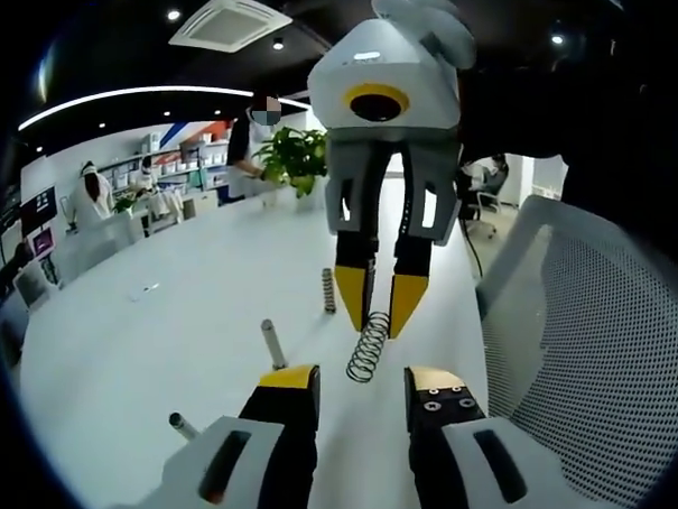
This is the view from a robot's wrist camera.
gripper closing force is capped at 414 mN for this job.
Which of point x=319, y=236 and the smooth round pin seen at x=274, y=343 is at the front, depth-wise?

smooth round pin seen at x=274, y=343

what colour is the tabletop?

white

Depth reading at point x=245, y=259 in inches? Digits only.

18.7

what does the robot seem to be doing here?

picking up or handing over a spring

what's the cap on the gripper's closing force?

414 mN

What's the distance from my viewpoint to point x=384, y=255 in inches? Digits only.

18.0

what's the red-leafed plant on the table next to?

the plant's leaves are green, not red, and it's next to a person standing by the table.

